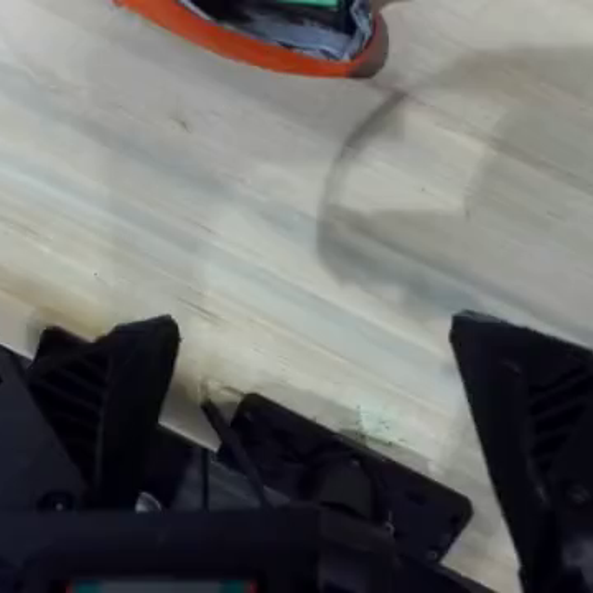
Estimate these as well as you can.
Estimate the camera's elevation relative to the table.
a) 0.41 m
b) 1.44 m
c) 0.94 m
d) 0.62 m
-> a) 0.41 m
